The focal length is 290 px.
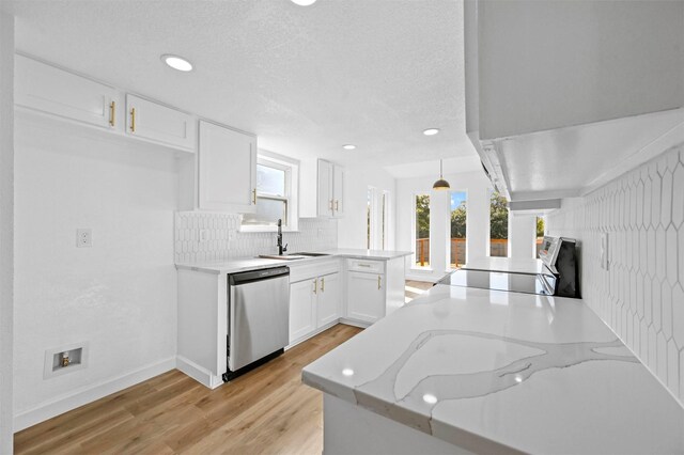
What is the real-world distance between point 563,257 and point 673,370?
94 cm

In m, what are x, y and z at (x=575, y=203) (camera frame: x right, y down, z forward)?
(1.15, -0.12, 1.42)

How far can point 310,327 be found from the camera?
3.12m

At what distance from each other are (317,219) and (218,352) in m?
2.33

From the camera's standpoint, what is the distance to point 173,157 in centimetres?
251

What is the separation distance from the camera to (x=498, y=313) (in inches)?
39.7

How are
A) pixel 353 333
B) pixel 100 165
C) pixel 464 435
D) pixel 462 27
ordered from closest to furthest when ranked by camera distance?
pixel 464 435 < pixel 462 27 < pixel 100 165 < pixel 353 333

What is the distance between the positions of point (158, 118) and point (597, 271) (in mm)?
2656

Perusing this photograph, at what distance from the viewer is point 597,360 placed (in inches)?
25.9

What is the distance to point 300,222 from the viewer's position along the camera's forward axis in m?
3.91

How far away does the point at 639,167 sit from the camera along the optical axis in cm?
69

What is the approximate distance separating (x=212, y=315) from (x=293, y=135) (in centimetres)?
175

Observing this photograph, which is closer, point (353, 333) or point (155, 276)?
point (155, 276)

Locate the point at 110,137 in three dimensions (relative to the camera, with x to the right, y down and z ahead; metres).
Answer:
(-1.65, -0.65, 2.07)

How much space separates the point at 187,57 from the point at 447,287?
182 cm

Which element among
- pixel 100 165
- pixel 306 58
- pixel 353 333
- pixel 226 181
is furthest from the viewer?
pixel 353 333

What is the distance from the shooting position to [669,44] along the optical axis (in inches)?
13.9

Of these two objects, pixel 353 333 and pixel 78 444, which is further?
pixel 353 333

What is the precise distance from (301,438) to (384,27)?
2195 mm

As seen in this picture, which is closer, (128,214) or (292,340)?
(128,214)

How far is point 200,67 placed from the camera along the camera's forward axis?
166 centimetres

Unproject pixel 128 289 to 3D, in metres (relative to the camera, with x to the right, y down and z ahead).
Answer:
(-1.65, 0.48, 2.24)

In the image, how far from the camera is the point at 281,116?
237 cm
